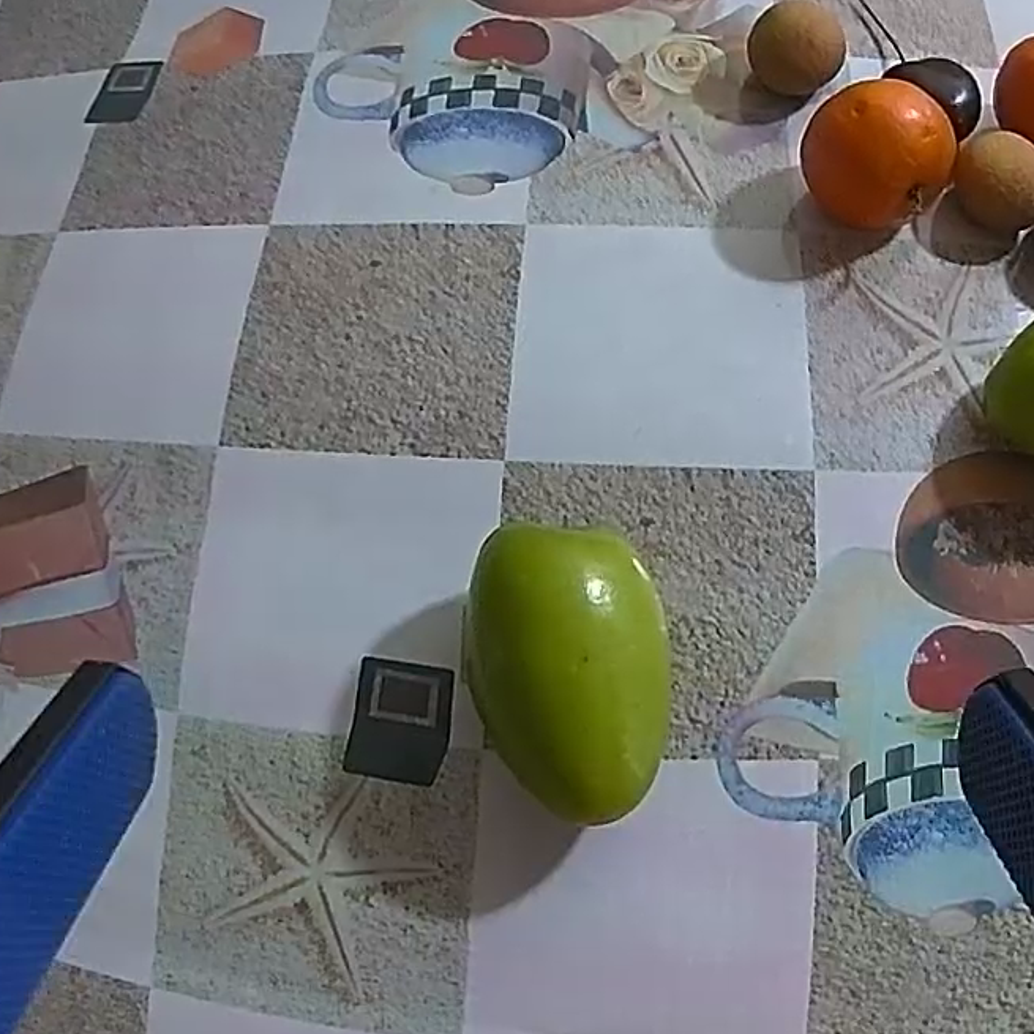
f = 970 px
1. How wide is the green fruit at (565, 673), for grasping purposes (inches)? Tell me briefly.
From the image, the width of the green fruit at (565, 673) is estimated at 1.4 inches.
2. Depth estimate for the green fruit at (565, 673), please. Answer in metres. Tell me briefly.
The green fruit at (565, 673) has a depth from the camera of 0.159 metres.
